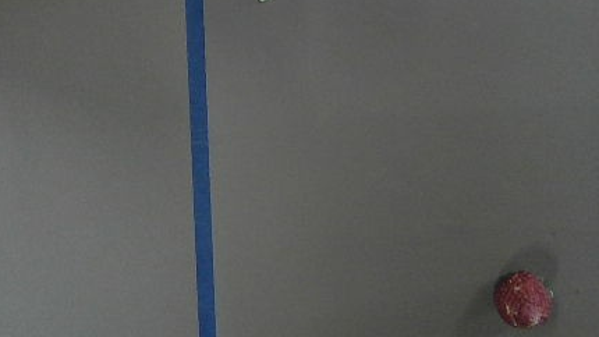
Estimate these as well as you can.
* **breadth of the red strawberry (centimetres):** 3.0
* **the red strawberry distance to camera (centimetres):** 35.6
